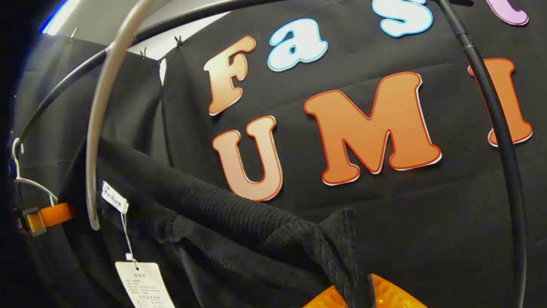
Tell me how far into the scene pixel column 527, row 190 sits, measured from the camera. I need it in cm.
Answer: about 39.8 cm
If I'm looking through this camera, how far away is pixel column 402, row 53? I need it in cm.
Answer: about 62.1 cm
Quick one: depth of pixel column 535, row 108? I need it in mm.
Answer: about 381 mm
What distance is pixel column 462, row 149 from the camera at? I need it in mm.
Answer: about 524 mm
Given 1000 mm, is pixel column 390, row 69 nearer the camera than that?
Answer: yes
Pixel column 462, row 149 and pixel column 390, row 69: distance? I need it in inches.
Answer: about 14.1 in
